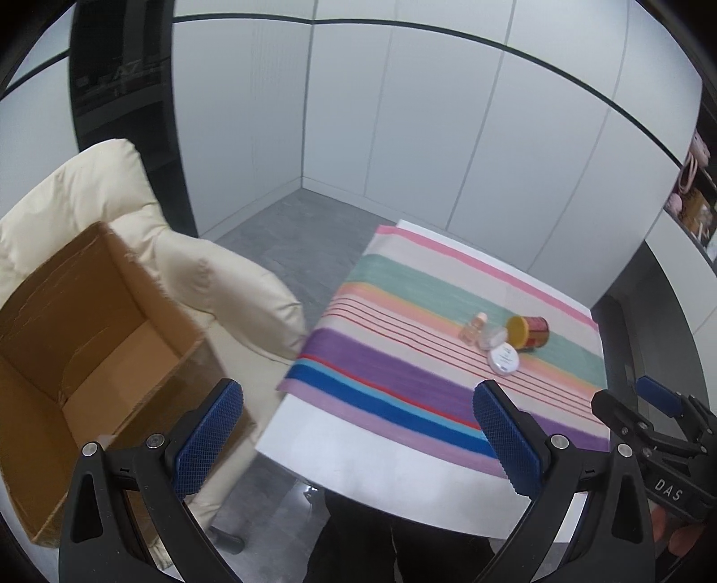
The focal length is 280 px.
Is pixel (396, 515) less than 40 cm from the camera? yes
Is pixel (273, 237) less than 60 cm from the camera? no
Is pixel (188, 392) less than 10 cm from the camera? no
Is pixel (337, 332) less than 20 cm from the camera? no
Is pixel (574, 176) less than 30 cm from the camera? no
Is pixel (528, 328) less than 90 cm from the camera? yes
